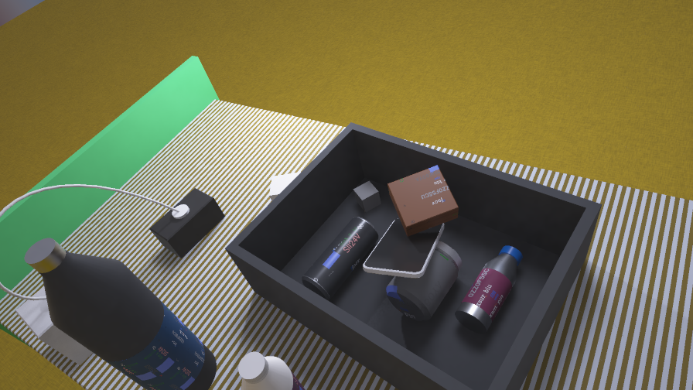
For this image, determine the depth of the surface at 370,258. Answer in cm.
about 59.0 cm

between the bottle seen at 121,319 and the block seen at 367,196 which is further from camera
the block

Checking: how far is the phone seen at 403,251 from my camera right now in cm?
about 60.0 cm

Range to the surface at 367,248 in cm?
about 70.9 cm

